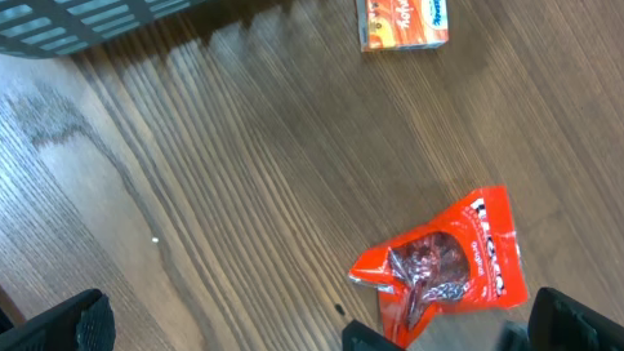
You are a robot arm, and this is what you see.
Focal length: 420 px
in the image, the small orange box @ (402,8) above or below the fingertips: above
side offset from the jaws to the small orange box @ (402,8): 0.067 m right
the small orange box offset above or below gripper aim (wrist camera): 0.035 m up
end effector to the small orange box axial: 0.297 m
